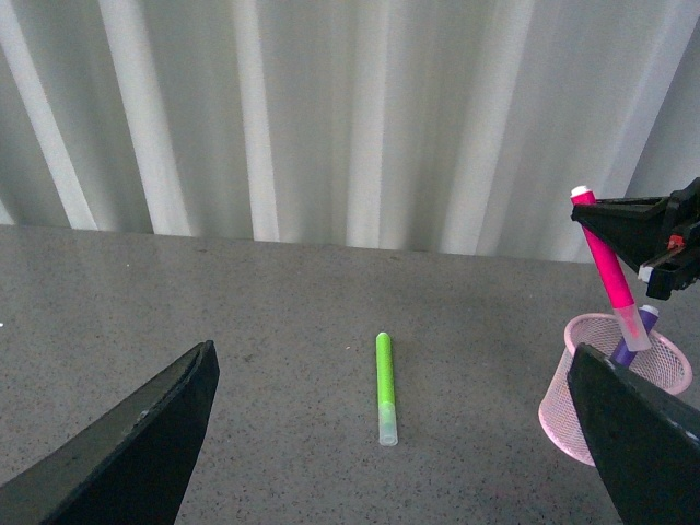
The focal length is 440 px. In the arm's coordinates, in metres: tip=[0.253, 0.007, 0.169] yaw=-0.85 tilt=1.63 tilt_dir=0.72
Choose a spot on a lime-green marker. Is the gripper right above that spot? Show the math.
Lime-green marker: at (385, 371)
Spot straight below the gripper: below the image
Offset right in the image ≈ 0.033 m
Offset up in the image ≈ 0.262 m
Image right, in the arm's axes = (cos(yaw), sin(yaw)) = (cos(-0.85), sin(-0.85)) = (0.660, -0.751)
Image up, in the arm's axes = (-sin(yaw), cos(yaw)) = (0.751, 0.660)
Move = offset right · image right + offset up · image up = 0.033 · (0.660, -0.751) + 0.262 · (0.751, 0.660) = (0.219, 0.148) m
New position = tip + move = (0.253, 0.007) + (0.219, 0.148) = (0.472, 0.155) m
Length of the move = √(0.219² + 0.148²) = 0.264 m
Lined up (within 0.02 m)? 0.264 ≥ 0.02, so no
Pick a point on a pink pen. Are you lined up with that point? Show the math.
Pink pen: at (620, 298)
Spot straight below the gripper: below the image
Offset right in the image ≈ 0.192 m
Offset up in the image ≈ 0.192 m
Image right, in the arm's axes = (cos(yaw), sin(yaw)) = (cos(-0.85), sin(-0.85)) = (0.660, -0.751)
Image up, in the arm's axes = (-sin(yaw), cos(yaw)) = (0.751, 0.660)
Move = offset right · image right + offset up · image up = 0.192 · (0.660, -0.751) + 0.192 · (0.751, 0.660) = (0.271, -0.017) m
New position = tip + move = (0.253, 0.007) + (0.271, -0.017) = (0.524, -0.010) m
Length of the move = √(0.271² + (-0.017)²) = 0.272 m
Lined up (within 0.02 m)? 0.272 ≥ 0.02, so no
